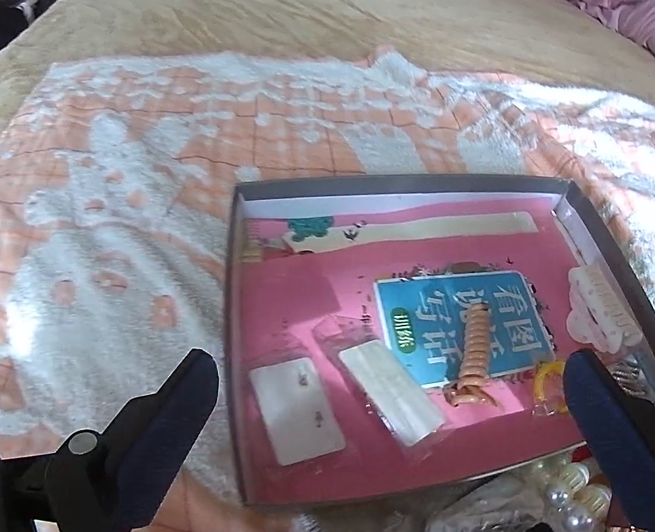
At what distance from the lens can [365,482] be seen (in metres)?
0.218

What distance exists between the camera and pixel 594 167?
0.416 m

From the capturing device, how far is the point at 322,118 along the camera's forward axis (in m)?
0.436

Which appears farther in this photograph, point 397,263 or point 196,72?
point 196,72

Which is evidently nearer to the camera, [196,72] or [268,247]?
[268,247]

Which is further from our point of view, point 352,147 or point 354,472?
point 352,147

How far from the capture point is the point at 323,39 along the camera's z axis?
57.7cm

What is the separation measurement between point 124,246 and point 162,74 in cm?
29.2

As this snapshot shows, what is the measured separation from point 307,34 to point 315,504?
0.617 m

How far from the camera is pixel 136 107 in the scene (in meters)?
0.436

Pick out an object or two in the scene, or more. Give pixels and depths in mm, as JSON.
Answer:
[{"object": "tray", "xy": [232, 323], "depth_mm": 254}]

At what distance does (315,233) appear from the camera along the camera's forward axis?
334 mm

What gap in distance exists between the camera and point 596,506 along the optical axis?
0.188m

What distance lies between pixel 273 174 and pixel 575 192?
0.281m

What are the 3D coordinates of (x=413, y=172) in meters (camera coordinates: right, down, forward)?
(0.081, -0.090, 0.394)

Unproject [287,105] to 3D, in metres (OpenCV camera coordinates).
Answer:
(-0.047, -0.175, 0.446)

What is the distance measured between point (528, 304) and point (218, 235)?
247mm

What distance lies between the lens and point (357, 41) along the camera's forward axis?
0.576 metres
